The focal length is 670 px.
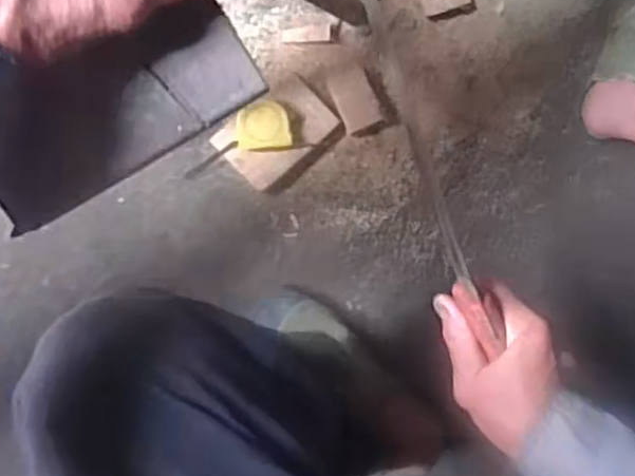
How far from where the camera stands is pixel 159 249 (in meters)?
0.827

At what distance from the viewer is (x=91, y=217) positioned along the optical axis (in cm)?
83.5

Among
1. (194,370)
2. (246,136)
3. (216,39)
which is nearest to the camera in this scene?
(216,39)

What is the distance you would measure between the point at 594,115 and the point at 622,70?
62mm

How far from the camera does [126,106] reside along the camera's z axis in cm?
33.8

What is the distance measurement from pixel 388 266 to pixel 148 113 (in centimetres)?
50.1

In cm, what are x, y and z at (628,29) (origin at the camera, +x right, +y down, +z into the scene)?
(34.8, -23.5, 68.5)

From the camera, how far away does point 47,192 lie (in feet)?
1.140

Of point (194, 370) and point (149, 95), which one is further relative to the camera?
point (194, 370)

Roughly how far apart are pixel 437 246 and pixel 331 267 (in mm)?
127

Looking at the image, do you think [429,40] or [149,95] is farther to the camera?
[429,40]

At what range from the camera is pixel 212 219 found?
812 millimetres

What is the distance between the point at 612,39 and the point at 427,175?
0.271 meters

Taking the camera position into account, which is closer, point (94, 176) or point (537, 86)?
point (94, 176)

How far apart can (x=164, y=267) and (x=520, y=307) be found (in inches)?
19.22

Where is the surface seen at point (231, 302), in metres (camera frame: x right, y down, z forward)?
(-0.088, 0.068, 0.811)

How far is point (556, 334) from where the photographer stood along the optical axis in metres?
0.792

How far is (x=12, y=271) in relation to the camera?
2.743 ft

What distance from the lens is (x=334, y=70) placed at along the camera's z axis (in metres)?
0.781

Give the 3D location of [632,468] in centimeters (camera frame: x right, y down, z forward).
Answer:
(19.5, 14.4, 40.5)

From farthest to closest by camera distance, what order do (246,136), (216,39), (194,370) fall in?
(246,136)
(194,370)
(216,39)

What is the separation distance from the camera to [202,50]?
33.2 centimetres

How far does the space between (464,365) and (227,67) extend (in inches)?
10.08
